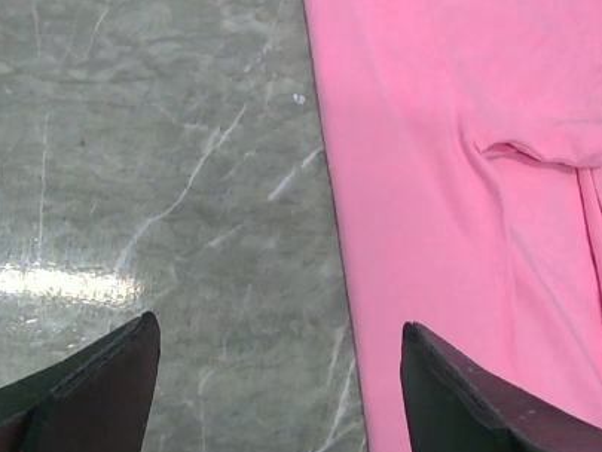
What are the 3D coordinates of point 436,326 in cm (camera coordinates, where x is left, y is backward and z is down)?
(-8.3, -35.2, 6.1)

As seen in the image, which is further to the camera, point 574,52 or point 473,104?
point 574,52

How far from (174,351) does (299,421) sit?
0.08 meters

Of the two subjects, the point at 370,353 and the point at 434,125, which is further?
the point at 434,125

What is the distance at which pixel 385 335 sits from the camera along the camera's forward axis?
0.34 m

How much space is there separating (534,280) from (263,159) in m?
0.19

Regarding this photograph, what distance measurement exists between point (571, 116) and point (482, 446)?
1.266 feet

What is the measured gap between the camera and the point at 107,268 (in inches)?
11.97

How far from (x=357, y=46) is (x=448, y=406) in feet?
0.99

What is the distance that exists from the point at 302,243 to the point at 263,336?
0.06 metres

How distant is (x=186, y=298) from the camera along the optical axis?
12.34 inches

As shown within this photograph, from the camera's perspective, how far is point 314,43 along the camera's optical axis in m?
0.36

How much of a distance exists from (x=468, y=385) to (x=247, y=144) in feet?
0.86

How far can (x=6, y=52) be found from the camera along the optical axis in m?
0.31

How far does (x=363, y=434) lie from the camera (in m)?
0.33

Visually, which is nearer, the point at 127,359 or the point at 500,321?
the point at 127,359

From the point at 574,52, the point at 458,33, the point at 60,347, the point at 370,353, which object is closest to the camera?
the point at 60,347

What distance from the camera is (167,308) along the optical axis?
30.9 cm

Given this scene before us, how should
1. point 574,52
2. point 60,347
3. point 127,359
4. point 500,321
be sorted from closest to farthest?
point 127,359, point 60,347, point 500,321, point 574,52

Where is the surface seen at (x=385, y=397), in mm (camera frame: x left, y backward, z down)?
(-49, -333, 100)

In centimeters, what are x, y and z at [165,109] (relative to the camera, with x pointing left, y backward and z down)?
(7.6, -33.1, -6.5)

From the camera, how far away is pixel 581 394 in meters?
0.37

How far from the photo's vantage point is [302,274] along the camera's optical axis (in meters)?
0.34
